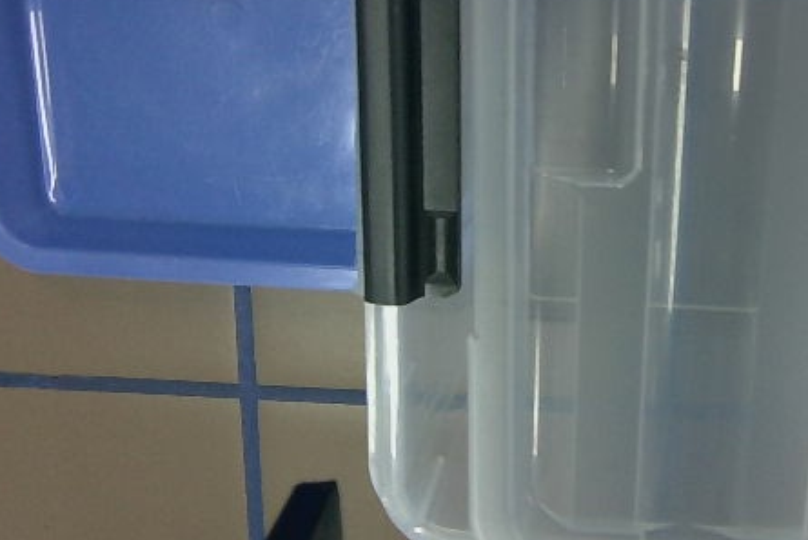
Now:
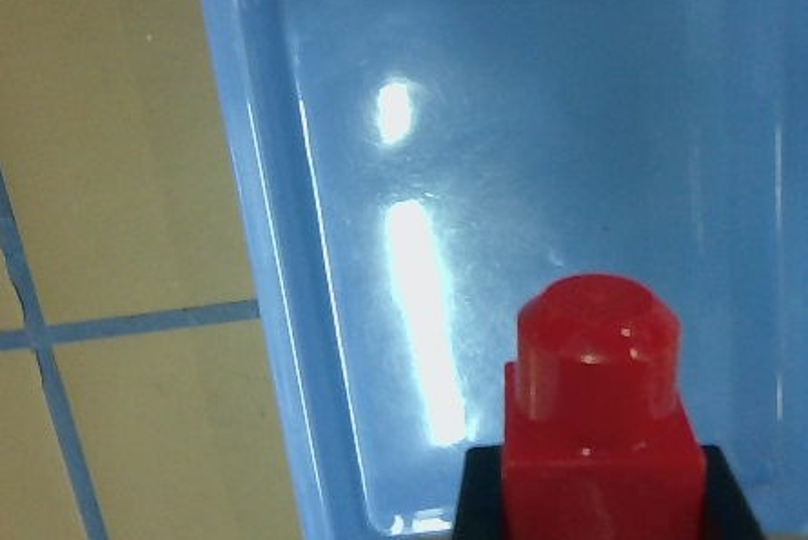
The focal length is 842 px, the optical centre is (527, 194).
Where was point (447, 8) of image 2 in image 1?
out of view
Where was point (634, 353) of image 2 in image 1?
moved
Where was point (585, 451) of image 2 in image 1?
moved
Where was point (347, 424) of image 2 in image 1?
[29, 90]
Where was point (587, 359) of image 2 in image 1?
moved
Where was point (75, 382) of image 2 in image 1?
out of view
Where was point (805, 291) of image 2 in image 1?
hidden
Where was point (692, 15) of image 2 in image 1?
out of view
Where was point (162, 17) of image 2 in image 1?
out of view
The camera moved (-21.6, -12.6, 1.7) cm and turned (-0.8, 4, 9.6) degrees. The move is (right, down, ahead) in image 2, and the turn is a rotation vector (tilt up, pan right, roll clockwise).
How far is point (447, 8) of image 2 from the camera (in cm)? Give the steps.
Same point in image 1: out of view, so can't triangulate
Depth ≈ 36.5 cm
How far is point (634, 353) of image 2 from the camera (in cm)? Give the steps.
Same point in image 1: it moved, so can't triangulate
Depth ≈ 13.2 cm
